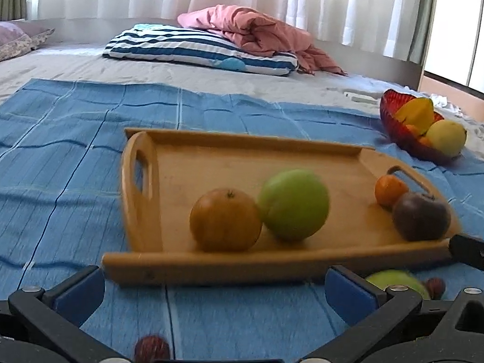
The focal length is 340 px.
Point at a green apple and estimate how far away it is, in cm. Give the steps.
Pixel: (294, 203)
Edges: (266, 226), (323, 182)
Size in the image = √((323 - 266)² + (226 - 182)²) = 72 px
Physical size ≈ 5.8 cm
Depth = focal length × physical size / size in the image = 340 × 5.8 / 72 = 27.4 cm
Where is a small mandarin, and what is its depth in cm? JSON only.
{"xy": [390, 189], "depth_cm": 35.2}
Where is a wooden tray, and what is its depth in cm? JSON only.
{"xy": [173, 162], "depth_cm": 39.5}
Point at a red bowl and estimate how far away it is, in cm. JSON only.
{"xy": [392, 112], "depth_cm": 65.2}
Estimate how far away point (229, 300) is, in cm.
22.7
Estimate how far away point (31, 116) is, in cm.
47.1
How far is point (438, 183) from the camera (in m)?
0.46
